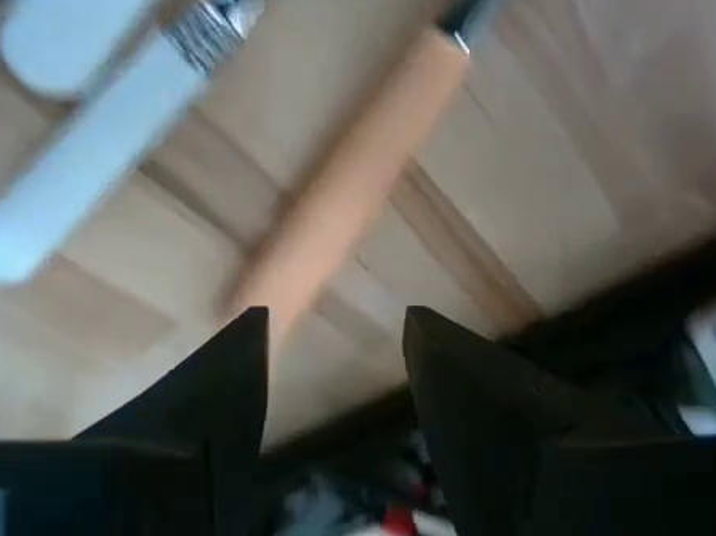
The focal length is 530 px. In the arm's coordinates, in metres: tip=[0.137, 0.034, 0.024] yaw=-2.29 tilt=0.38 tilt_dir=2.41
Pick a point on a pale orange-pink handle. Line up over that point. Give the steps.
Pale orange-pink handle: at (319, 232)
Where the gripper would land: (342, 219)
Gap right in the image ≈ -0.005 m
Gap up in the image ≈ -0.005 m
Image right, in the arm's axes = (cos(yaw), sin(yaw)) = (cos(-2.29), sin(-2.29)) = (-0.659, -0.752)
Image up, in the arm's axes = (-sin(yaw), cos(yaw)) = (0.752, -0.659)
Move = gap right * image right + gap up * image up = -0.005 * (-0.659, -0.752) + (-0.005) * (0.752, -0.659) = (0.000, 0.007) m
Goal = tip + move = (0.137, 0.034) + (0.000, 0.007) = (0.137, 0.041) m
Distance to move = sqrt(0.000^2 + 0.007^2) = 0.007 m
Already lined up (within 0.02 m)? 0.007 < 0.02, so yes
